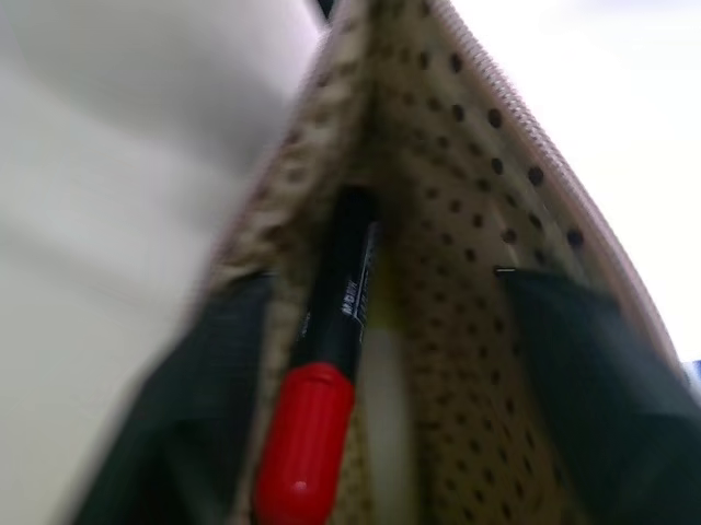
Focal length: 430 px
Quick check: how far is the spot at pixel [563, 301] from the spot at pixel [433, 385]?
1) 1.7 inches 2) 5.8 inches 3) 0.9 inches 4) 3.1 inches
4
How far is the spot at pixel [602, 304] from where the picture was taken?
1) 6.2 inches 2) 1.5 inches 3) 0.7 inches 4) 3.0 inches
4
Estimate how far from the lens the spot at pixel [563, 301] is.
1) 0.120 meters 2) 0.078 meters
2
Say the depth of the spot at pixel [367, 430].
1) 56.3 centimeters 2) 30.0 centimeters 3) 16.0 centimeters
3
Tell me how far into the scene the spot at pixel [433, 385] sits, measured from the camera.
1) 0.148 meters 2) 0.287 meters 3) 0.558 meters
1
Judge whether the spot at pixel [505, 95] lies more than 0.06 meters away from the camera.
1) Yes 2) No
1
